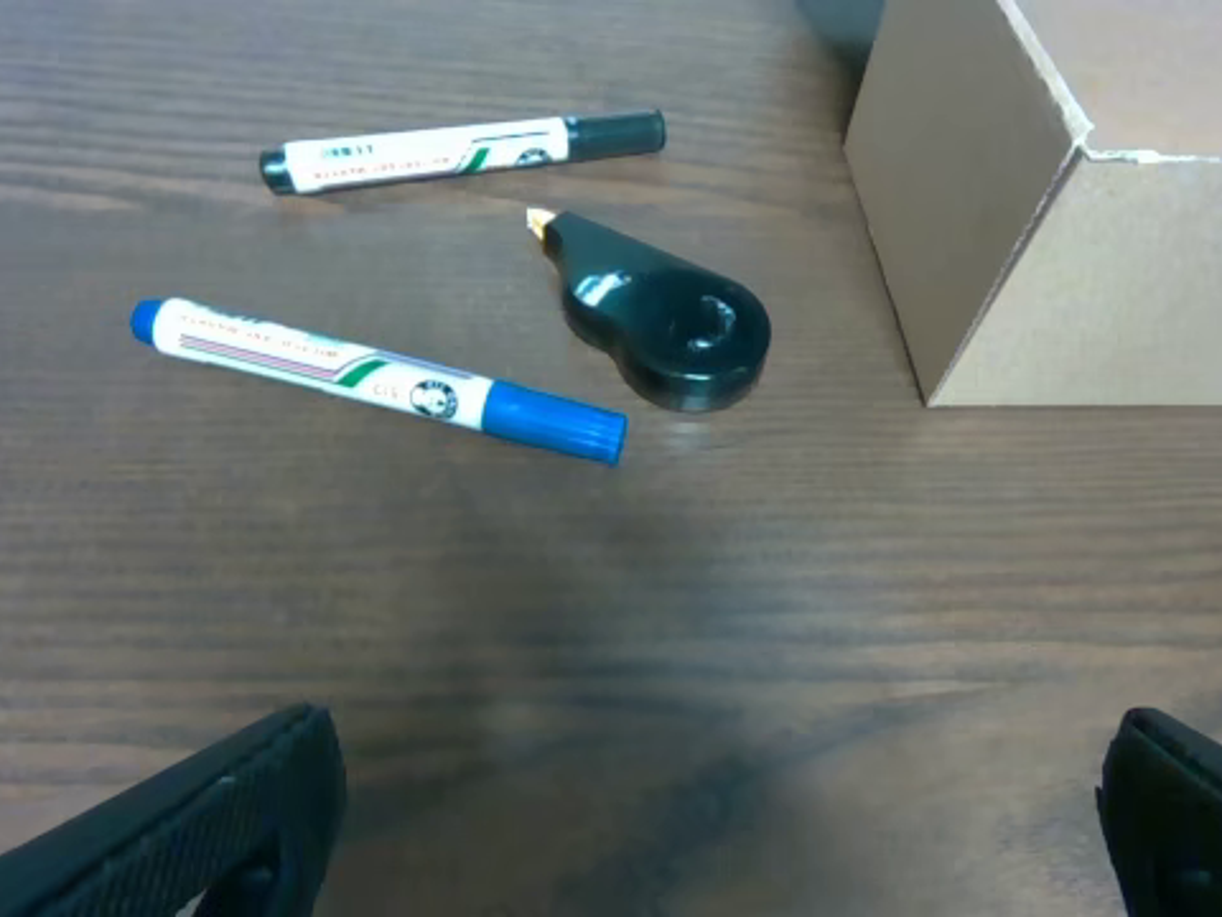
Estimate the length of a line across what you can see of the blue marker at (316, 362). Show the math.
Real size ≈ 13.9 cm
Endpoints: (132, 316), (621, 438)
Size in pixels = √((621 - 132)² + (438 - 316)²) = 504 px
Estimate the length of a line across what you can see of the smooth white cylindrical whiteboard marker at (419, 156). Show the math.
Real size ≈ 14.0 cm
Endpoints: (260, 171), (666, 133)
Size in pixels = √((666 - 260)² + (171 - 133)²) = 408 px
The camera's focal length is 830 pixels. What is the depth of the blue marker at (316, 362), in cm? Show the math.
Distance = focal length · real size / size in pixels = 830 · 13.9 / 504 = 22.9 cm
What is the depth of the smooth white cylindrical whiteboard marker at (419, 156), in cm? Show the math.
Distance = focal length · real size / size in pixels = 830 · 14.0 / 408 = 28.5 cm
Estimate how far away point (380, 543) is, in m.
0.215
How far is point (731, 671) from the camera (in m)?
0.210
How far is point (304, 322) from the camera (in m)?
0.250
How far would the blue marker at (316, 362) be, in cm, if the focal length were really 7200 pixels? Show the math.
Distance = focal length · real size / size in pixels = 7200 · 13.9 / 504 = 198.6 cm
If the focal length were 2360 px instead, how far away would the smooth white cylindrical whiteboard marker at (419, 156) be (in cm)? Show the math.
Distance = focal length · real size / size in pixels = 2360 · 14.0 / 408 = 81.0 cm
